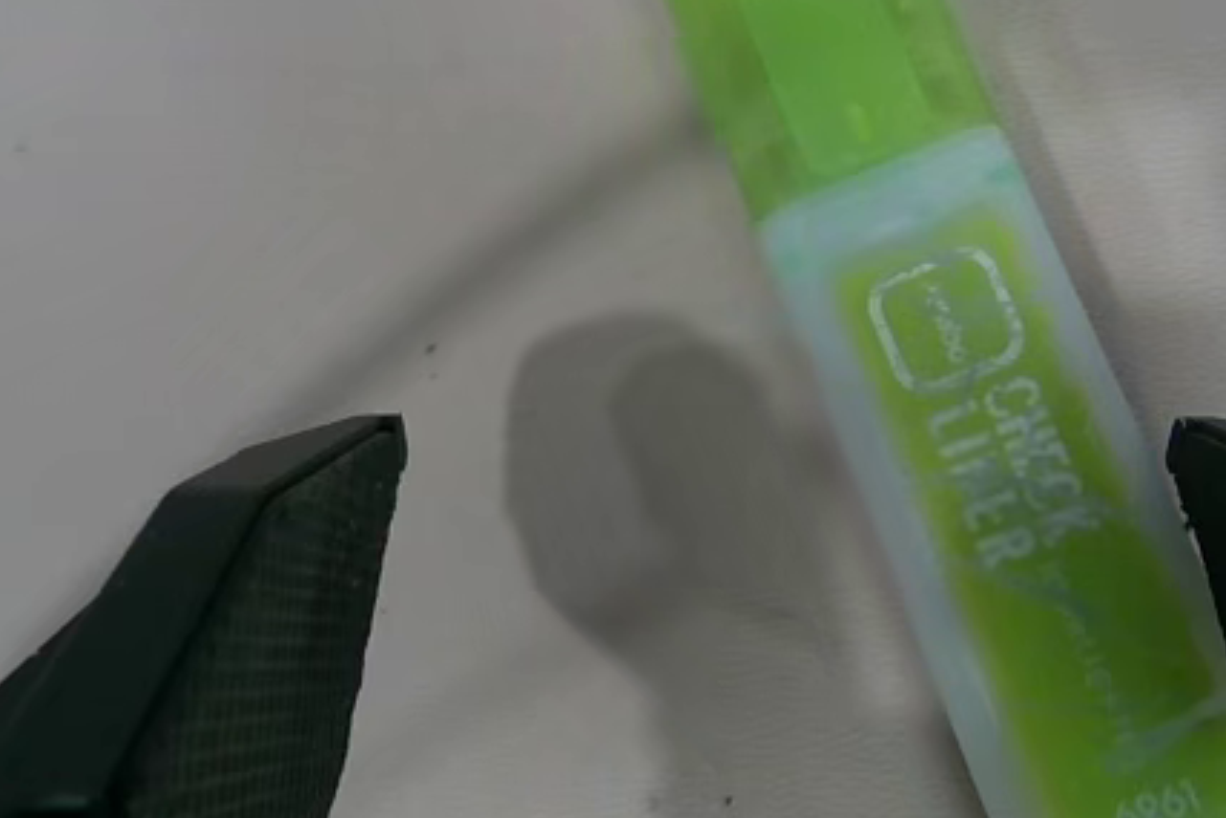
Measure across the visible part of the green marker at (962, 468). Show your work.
True span ≈ 2.4 cm
Edge pixels: (869, 506), (1125, 402)
Span in the image = √((1125 - 869)² + (506 - 402)²) = 276 px
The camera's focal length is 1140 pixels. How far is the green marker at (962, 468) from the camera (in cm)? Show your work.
Depth = focal length × true span / span in the image = 1140 × 2.4 / 276 = 9.9 cm
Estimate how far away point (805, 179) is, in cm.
10.4
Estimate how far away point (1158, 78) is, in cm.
11.1
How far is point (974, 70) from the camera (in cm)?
10.6
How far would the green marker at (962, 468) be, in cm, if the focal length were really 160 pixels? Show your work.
Depth = focal length × true span / span in the image = 160 × 2.4 / 276 = 1.4 cm
